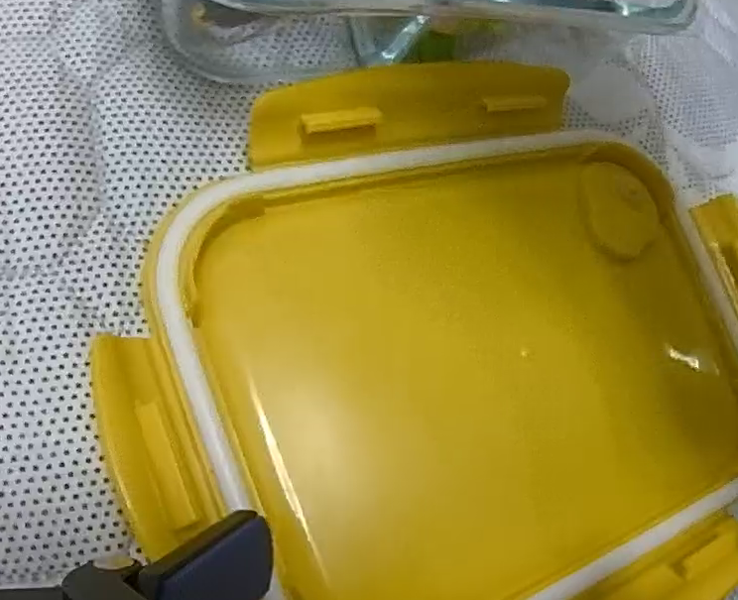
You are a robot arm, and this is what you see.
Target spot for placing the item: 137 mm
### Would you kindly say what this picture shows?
It shows a close view of a food container's lid resting on a dotted cloth, with a clear container partly in view.

### how far away is the yellow snap lid at (445, 359) from the spot at (723, 277)
Measure in meters.
about 0.119 m

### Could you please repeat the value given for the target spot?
The value given for the target spot is 137 mm.

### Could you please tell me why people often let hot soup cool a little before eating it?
They let it cool so that it doesn't burn their mouth.

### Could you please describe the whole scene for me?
A yellow plastic lid with a pale sealing strip lies on a white surface covered in small dark dots. Part of a clear container is visible behind it at the top. A dark gripper finger reaches in from the lower left.

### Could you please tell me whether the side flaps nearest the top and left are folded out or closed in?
They are folded out.

